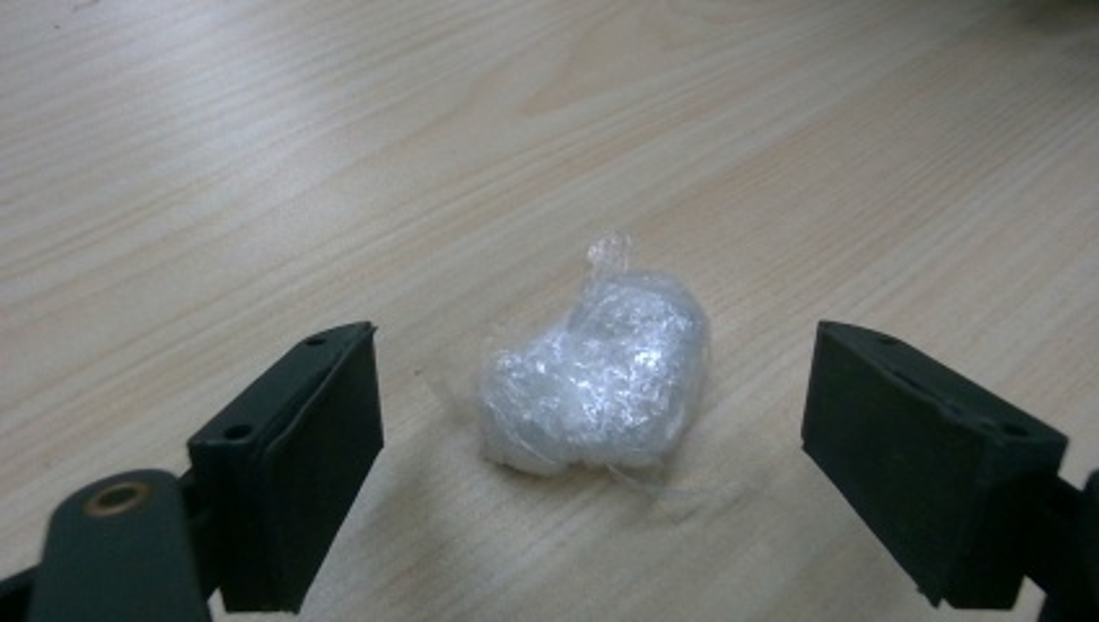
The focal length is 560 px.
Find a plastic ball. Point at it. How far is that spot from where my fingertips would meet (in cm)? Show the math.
Where the fingertips would meet: pixel (600, 343), depth ≈ 11.2 cm
Plastic ball: pixel (597, 377), depth ≈ 10.3 cm
Forward = object depth − fingertip depth = 10.3 − 11.2 = -0.9 cm
Right of the fingertips ≈ -0.1 cm
Down from the fingertips ≈ 0.6 cm
Straight-line distance = √(forward² + right² + down²) = √((-0.9)² + (-0.1)² + 0.6²) = 1.1 cm
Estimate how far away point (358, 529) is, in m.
0.10
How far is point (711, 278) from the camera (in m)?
0.14
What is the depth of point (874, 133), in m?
0.16
